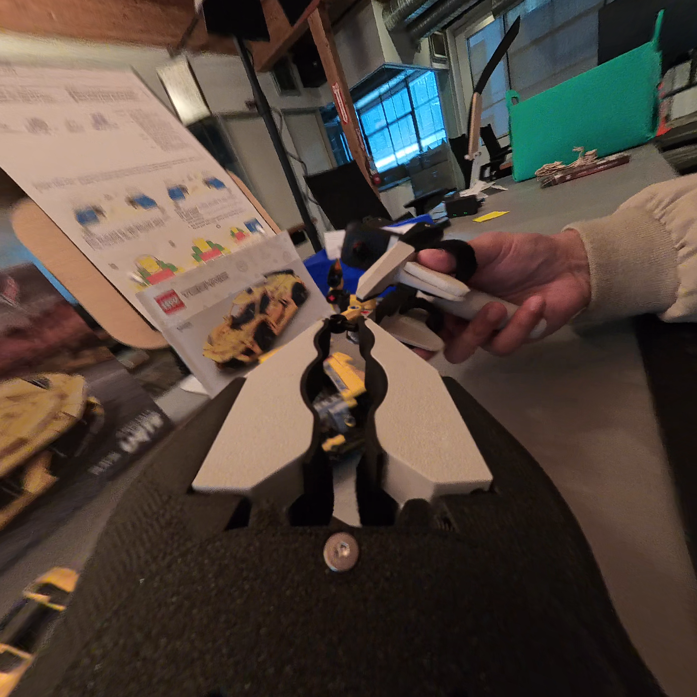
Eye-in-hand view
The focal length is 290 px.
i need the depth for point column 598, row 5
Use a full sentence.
The distance between the lens and point column 598, row 5 is 413.8 cm.
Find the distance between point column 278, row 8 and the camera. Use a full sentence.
Along the camera's viewing axis, point column 278, row 8 is 363.9 cm out.
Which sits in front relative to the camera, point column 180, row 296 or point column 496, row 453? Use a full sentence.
Weighing point column 180, row 296 against point column 496, row 453 for camera distance, the nearer is point column 496, row 453.
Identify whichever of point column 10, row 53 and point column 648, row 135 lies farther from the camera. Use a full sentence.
In this photo, of point column 10, row 53 and point column 648, row 135, the more distant one is point column 10, row 53.
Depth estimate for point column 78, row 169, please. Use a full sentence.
From the lens, point column 78, row 169 is about 40.8 cm away.
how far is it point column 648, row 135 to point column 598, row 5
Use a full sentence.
The estimated distance from point column 598, row 5 to point column 648, row 135 is 587.1 cm.
